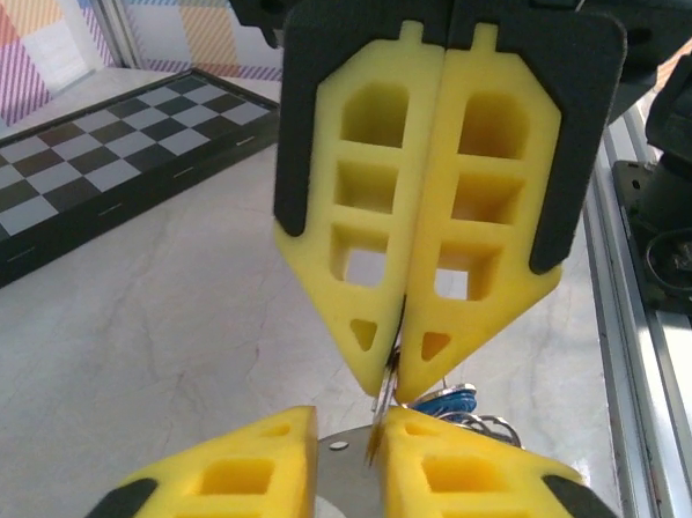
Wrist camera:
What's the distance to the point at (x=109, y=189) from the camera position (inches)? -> 16.2
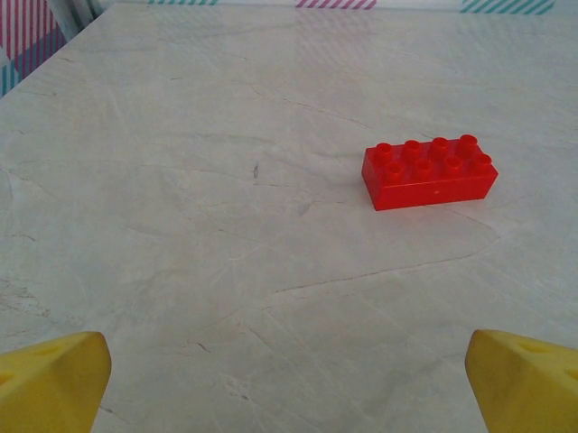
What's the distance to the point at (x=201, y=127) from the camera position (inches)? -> 9.8
